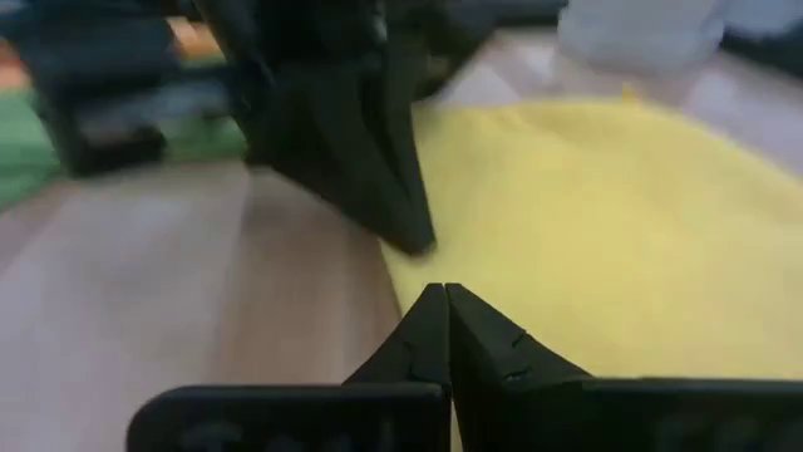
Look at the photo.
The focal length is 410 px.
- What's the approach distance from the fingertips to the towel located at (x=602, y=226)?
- around 7.1 centimetres
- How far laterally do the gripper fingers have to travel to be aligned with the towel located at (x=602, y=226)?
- 7.6 centimetres to the right
